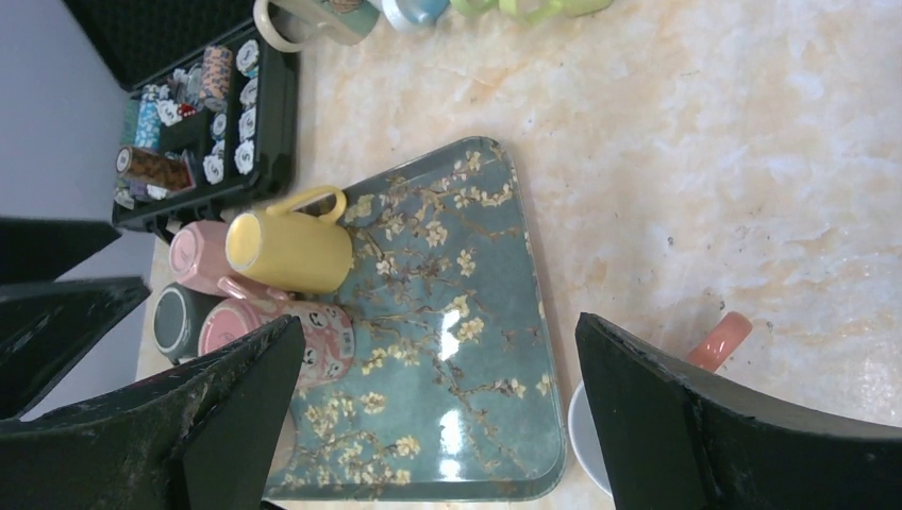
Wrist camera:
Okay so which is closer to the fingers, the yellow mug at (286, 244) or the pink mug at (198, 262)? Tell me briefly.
The nearer one: the yellow mug.

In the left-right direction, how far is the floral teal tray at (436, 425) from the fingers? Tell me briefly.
Maybe 0.9 centimetres to the left.

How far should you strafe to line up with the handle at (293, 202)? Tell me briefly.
Approximately 14.6 centimetres to the left.

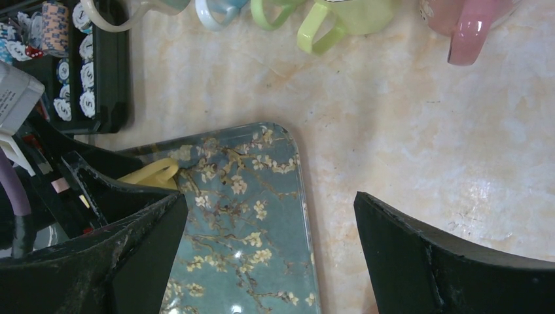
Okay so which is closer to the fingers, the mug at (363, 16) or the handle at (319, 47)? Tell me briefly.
The nearer one: the handle.

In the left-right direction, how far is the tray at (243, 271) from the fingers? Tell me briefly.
Maybe 4.1 centimetres to the left.

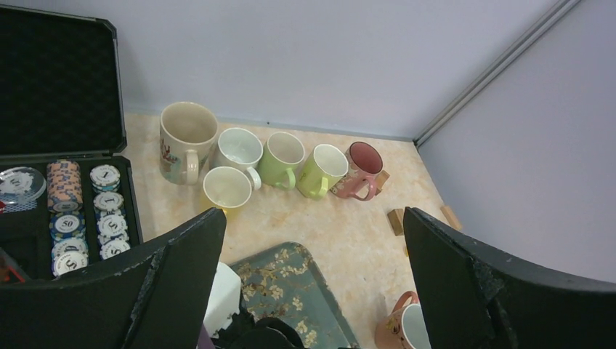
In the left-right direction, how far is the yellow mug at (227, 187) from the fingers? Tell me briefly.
Maybe 15.0 centimetres to the left.

